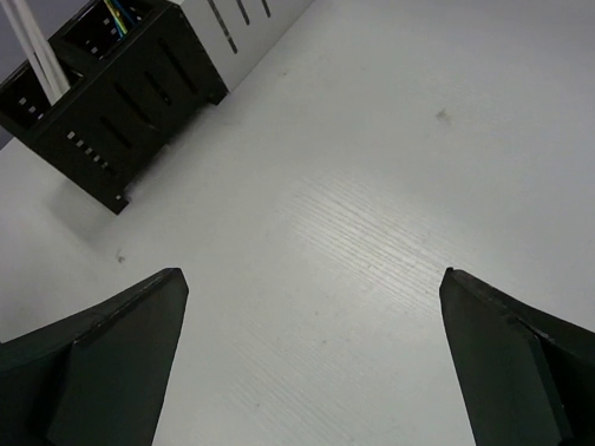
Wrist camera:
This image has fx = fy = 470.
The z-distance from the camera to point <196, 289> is 44.0 centimeters.
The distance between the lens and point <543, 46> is 45.5 centimeters.
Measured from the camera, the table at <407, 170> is 43.5 centimeters away.
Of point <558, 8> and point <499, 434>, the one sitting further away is point <558, 8>.
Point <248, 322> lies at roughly 41.1 centimeters from the camera.
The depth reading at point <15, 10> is 43.0 centimeters.
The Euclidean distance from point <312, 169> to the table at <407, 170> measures 9.4 centimeters.
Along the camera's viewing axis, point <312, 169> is 46.5 centimeters out.
